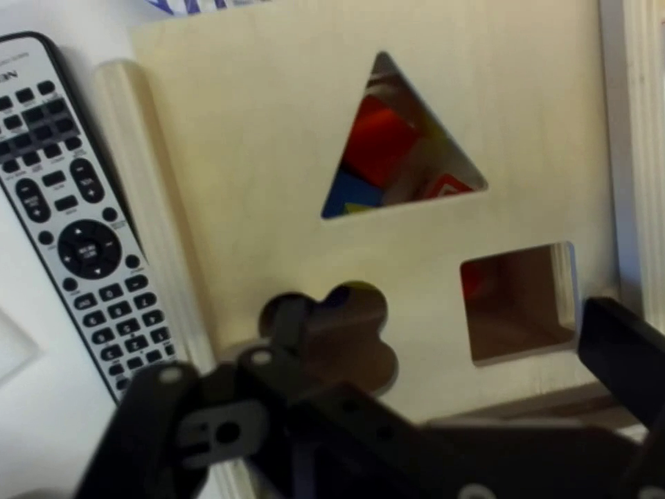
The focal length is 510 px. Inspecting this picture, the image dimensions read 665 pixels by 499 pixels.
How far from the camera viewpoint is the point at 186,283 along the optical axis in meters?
0.138

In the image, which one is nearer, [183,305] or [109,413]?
[183,305]

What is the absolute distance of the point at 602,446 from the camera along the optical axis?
8.9 centimetres

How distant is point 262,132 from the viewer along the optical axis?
0.139 meters

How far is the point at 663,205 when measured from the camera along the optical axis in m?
0.140

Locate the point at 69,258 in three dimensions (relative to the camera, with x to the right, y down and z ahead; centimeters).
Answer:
(-12.7, 0.4, 25.1)

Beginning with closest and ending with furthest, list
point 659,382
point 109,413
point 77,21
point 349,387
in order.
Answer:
point 349,387, point 659,382, point 77,21, point 109,413

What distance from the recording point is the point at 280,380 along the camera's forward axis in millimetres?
106

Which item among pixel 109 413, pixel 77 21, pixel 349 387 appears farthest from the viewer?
pixel 109 413

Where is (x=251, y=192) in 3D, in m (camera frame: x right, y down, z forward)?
(-0.023, -0.016, 0.142)

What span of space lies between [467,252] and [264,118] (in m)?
0.069

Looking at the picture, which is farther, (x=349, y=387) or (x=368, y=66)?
(x=368, y=66)

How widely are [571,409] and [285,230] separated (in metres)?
0.102

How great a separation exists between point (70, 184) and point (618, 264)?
0.232m

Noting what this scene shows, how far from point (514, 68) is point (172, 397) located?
120 mm

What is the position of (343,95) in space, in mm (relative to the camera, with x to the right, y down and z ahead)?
(3, -42, 138)

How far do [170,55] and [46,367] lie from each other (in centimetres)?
22.3

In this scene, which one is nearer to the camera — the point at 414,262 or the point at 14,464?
the point at 414,262

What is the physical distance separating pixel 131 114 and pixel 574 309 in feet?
0.456

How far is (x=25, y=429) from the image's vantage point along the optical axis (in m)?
0.294

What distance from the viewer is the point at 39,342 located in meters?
0.282

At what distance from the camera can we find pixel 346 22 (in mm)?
135

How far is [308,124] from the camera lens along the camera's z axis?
0.139m
